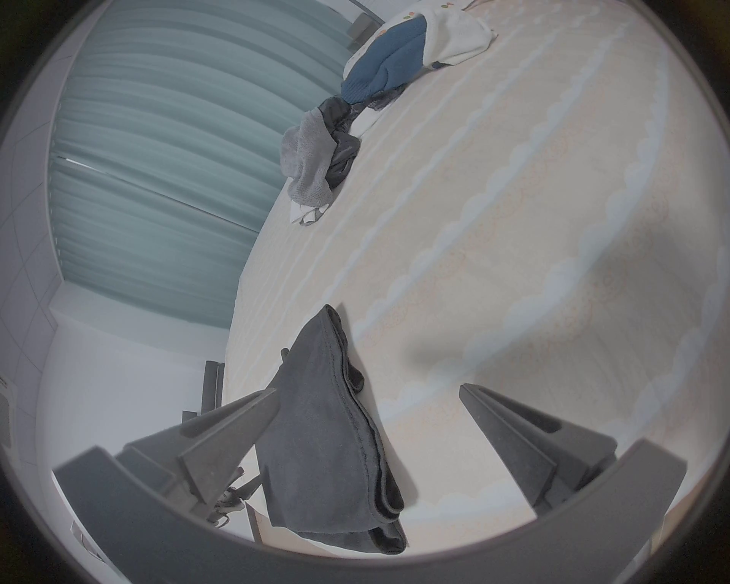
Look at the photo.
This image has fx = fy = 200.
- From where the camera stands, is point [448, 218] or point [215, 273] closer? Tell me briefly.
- In the comparison between point [448, 218] and point [215, 273], the closer to the camera is point [448, 218].
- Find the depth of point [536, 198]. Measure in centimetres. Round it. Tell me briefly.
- The distance from the camera to point [536, 198] is 9 cm.
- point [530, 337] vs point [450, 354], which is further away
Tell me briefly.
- Of point [530, 337] and point [450, 354], the more distant from the viewpoint is point [450, 354].
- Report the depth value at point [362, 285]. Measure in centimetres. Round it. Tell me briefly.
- Point [362, 285] appears at a camera distance of 20 cm.
